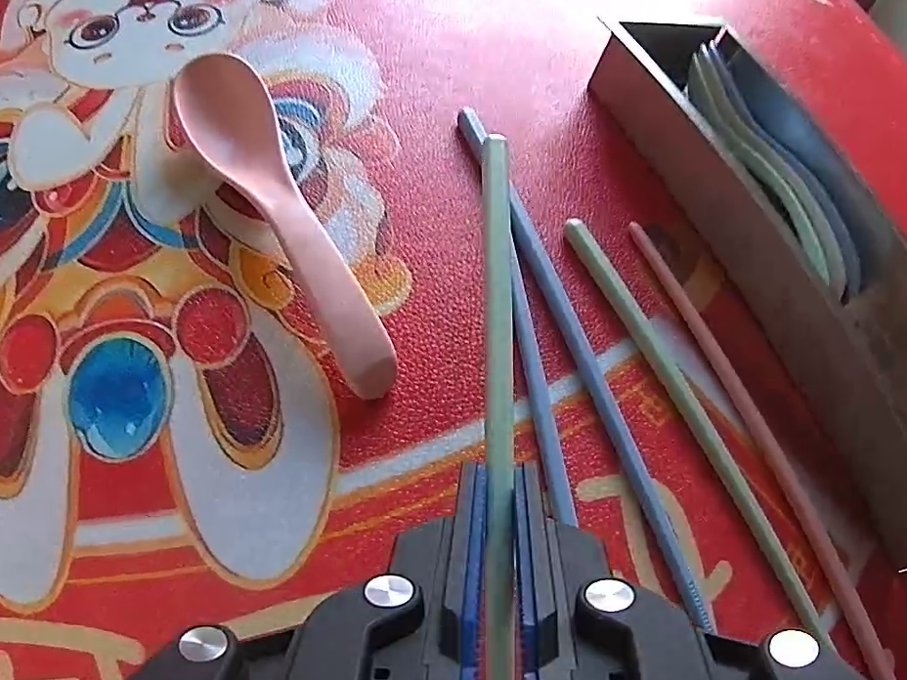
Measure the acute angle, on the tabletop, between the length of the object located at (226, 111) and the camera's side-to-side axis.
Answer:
53 deg
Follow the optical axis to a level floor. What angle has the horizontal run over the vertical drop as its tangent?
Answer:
30 deg
